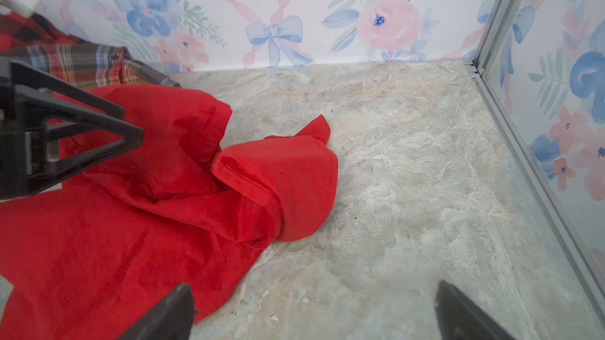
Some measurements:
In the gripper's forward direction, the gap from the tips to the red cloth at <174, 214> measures 20 centimetres.
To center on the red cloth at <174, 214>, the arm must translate left.
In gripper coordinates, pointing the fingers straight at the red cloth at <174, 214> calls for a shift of 18 centimetres left and 13 centimetres down.
